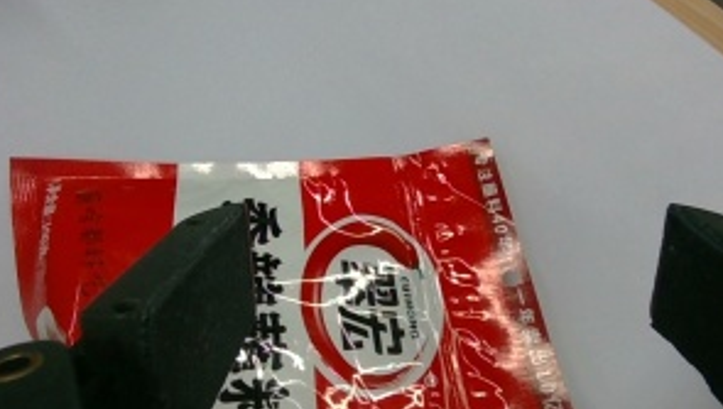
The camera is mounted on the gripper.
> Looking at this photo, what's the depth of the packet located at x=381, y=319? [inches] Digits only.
9.3
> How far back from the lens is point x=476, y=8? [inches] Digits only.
14.0
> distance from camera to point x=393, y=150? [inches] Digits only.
11.4
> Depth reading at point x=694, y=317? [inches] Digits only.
3.2
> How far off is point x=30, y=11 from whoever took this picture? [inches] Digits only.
12.2
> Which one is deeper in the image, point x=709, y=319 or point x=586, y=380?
point x=586, y=380
